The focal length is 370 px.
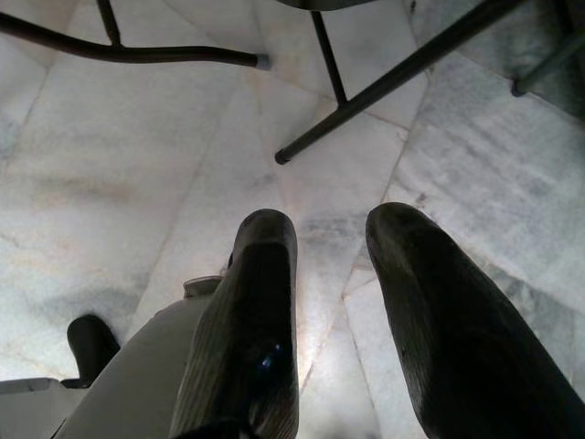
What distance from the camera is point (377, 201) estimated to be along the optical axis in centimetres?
65.4

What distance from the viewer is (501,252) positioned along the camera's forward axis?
662mm

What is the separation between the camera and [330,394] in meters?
0.649

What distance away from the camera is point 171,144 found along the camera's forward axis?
2.127 ft

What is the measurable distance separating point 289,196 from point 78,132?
39.4 cm

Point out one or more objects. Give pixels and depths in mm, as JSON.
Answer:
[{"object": "marble floor", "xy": [110, 155], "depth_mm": 648}]

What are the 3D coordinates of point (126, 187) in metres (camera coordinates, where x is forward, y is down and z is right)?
(0.645, -0.050, -0.294)

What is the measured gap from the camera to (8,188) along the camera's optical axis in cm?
65.0

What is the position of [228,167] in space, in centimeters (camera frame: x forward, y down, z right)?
(64.9, -8.6, -11.5)

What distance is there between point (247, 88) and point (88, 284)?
450 mm

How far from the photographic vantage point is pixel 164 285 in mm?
648

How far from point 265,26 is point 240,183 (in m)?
0.282

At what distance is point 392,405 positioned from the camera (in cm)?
64.6

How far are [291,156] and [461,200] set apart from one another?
31.7 cm

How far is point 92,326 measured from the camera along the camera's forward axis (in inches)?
24.92
